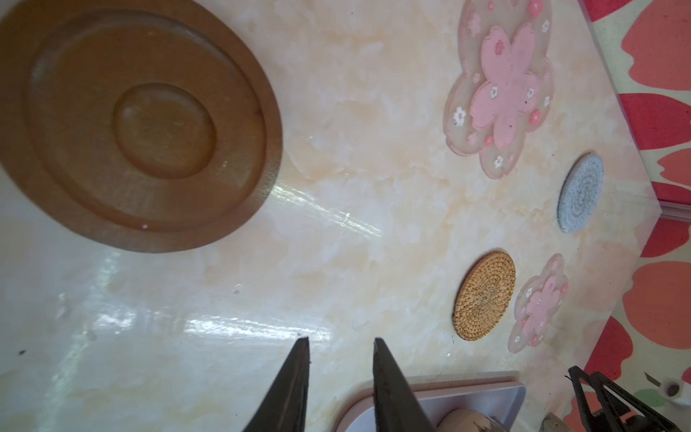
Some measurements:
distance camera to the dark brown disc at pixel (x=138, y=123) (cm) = 11
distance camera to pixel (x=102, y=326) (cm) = 13
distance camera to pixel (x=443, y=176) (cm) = 21
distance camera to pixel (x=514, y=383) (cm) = 38
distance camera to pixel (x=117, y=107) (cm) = 10
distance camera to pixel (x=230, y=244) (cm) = 15
